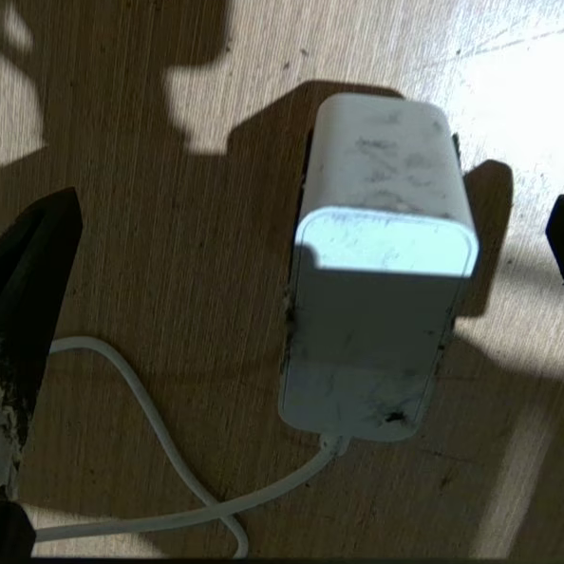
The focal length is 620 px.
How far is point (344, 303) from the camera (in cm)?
10.6
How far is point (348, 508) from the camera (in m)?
0.192
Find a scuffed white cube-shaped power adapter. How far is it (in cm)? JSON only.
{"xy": [387, 241], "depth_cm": 9.8}
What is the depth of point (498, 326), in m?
0.168
